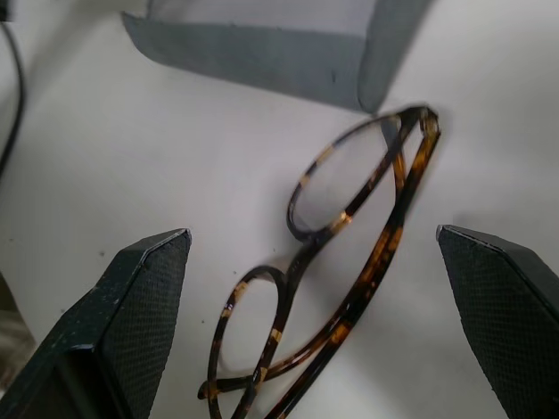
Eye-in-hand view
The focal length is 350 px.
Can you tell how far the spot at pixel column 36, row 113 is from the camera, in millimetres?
284 millimetres
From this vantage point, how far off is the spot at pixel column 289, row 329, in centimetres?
12.8 centimetres
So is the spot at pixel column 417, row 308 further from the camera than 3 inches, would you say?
yes
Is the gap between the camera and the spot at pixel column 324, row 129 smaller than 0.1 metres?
no
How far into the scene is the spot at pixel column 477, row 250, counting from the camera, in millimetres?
82 millimetres
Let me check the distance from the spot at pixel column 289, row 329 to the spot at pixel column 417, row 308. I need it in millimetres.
46 millimetres
